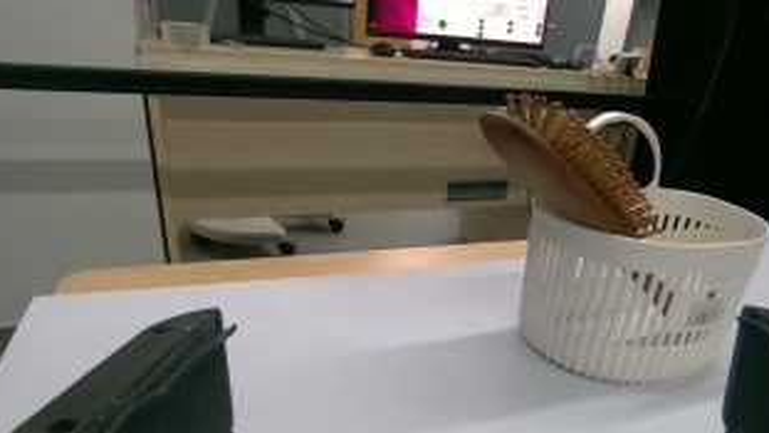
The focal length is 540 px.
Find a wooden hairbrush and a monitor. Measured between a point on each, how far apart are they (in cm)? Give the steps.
Wooden hairbrush: at (540, 137), depth ≈ 27.5 cm
Monitor: at (510, 25), depth ≈ 179.0 cm
Gap in the image plane ≈ 86.1 cm
Depth gap = 179.0 − 27.5 = 151.5 cm
Total distance = √(gap in the image plane² + depth gap²) = √(86.1² + 151.5²) = 174.3 cm
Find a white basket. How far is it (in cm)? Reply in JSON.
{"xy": [631, 303], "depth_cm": 32.0}
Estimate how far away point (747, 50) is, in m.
1.360
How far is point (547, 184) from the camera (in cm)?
30.1
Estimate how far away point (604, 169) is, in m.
0.292
